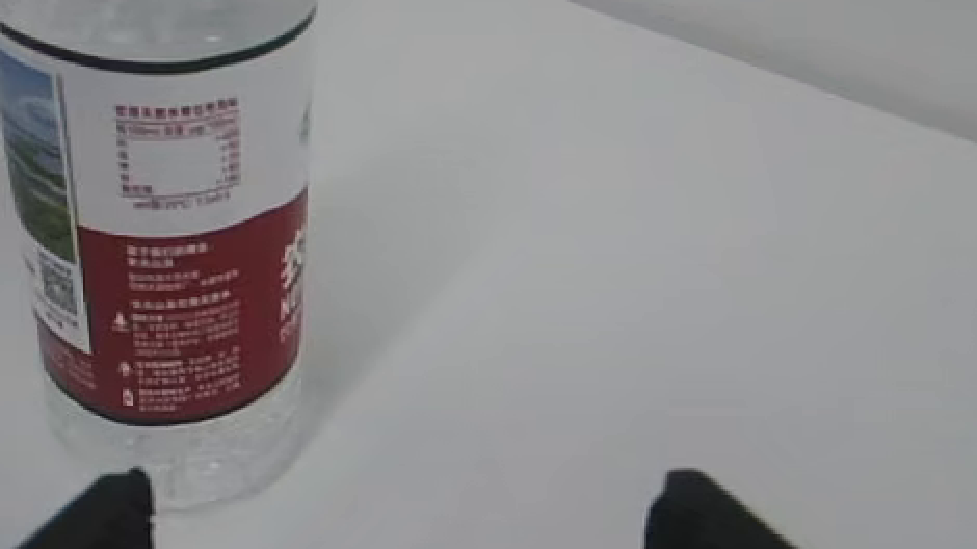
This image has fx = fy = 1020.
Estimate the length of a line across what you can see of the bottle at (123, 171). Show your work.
True size ~ 5.8 cm
Edges: (9, 171), (306, 171)
Apparent size = 306 - 9 = 297 px
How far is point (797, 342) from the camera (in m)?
0.33
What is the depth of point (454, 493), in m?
0.27
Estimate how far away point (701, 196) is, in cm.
39.1
